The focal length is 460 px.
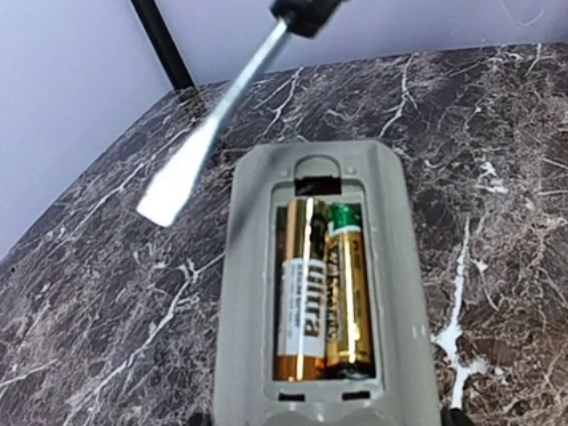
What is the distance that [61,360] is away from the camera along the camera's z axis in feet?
1.181

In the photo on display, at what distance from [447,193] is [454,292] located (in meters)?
0.098

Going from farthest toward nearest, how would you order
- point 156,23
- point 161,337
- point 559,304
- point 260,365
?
1. point 156,23
2. point 161,337
3. point 559,304
4. point 260,365

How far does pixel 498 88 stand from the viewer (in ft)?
1.402

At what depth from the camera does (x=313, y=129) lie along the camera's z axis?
0.499 meters

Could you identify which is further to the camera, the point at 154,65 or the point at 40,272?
the point at 154,65

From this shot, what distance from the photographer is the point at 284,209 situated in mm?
115

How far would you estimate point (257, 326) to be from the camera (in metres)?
0.097

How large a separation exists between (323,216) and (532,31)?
0.588 meters

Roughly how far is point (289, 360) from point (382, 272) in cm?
3.0

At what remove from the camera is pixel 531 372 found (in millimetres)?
211

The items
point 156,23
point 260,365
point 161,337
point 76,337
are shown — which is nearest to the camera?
point 260,365

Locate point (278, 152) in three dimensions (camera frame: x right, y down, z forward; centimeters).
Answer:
(-0.2, -1.7, 12.9)

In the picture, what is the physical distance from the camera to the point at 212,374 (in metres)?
0.295

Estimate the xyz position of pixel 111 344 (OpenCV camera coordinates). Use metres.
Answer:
(-0.145, 0.110, 0.354)

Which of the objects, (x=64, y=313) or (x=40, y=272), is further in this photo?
(x=40, y=272)

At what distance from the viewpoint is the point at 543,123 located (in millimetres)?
358

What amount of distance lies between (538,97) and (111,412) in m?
0.465

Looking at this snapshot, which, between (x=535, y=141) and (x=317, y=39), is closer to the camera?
(x=535, y=141)

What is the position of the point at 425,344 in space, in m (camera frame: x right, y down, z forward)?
(0.030, 0.029, 0.093)

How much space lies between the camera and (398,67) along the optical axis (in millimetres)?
546

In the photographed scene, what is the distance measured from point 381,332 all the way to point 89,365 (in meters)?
0.327
